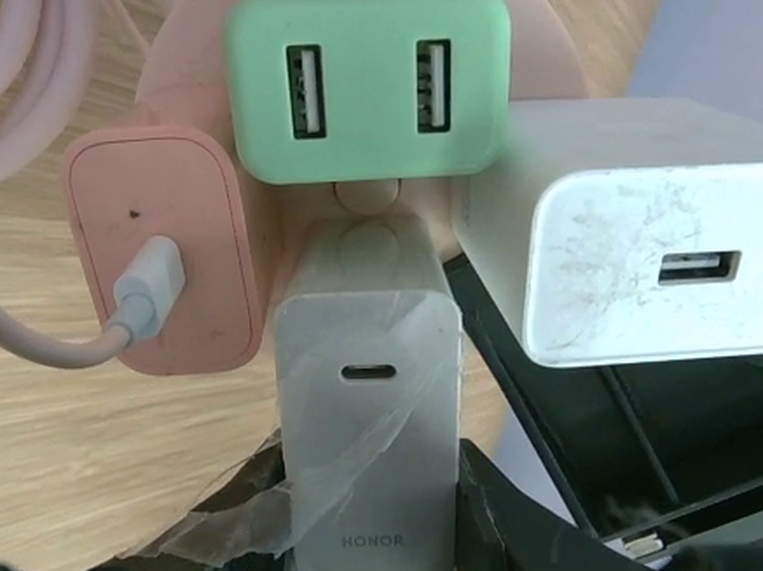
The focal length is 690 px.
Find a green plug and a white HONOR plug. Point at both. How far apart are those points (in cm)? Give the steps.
Green plug: at (371, 86), depth ≈ 9.6 cm
White HONOR plug: at (365, 418), depth ≈ 10.7 cm
Offset in the image plane ≈ 4.7 cm
Depth offset = 10.7 - 9.6 = 1.1 cm
Straight-line distance = √(offset in the image plane² + depth offset²) = √(4.7² + 1.1²) = 4.8 cm
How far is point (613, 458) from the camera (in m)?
0.17
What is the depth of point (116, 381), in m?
0.25
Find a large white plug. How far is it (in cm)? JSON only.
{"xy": [701, 259], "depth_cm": 9.6}
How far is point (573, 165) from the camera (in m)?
0.09
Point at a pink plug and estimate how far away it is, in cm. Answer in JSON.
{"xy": [212, 276], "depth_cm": 11.0}
